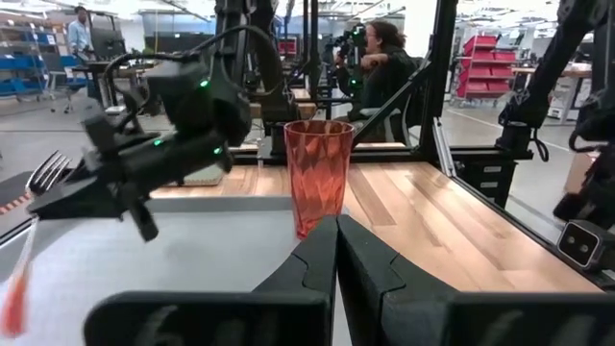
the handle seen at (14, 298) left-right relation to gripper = Left
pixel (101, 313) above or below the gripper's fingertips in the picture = Below
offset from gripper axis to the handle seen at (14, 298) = Left: 33.1 cm and down: 18.4 cm
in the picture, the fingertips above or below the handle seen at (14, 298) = Above
